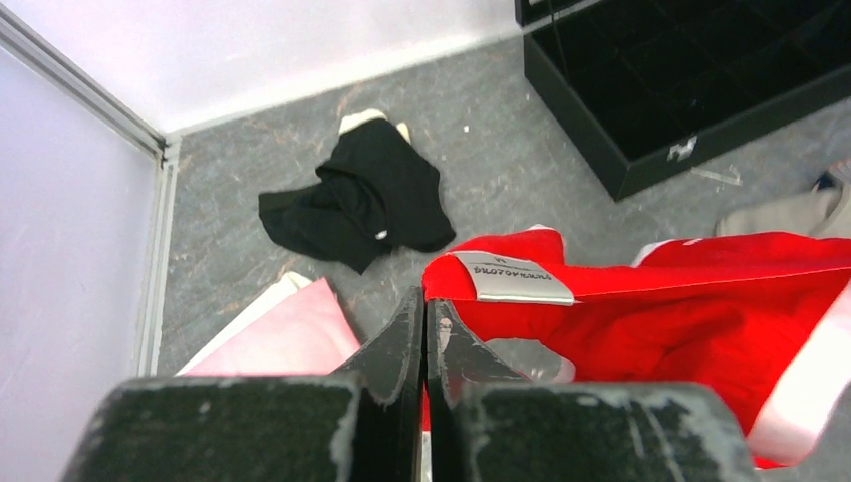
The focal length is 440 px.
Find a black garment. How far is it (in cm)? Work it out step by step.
Position in the image: (341, 220)
Opposite edges: (306, 254), (429, 164)
Span in pixels = √((429 − 306)² + (254 − 164)²) = 152 px
Real span ≈ 19.4 cm
Depth = focal length × real span / span in pixels = 440 × 19.4 / 152 = 56.2 cm
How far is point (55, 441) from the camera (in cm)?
49.1
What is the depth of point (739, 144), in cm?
51.0
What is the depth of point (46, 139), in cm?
56.8
